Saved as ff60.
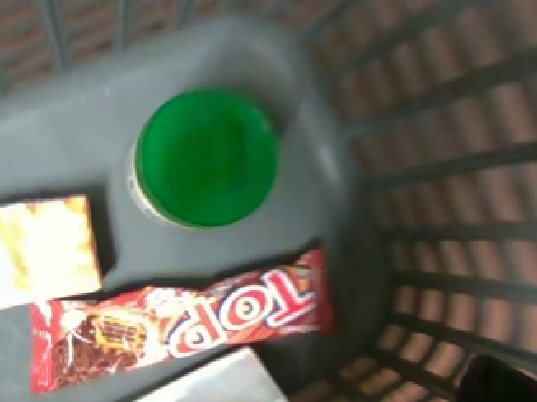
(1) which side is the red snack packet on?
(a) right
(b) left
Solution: b
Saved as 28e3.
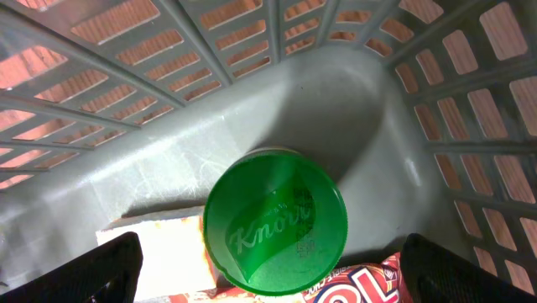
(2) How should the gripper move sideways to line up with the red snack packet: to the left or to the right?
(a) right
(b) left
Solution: a
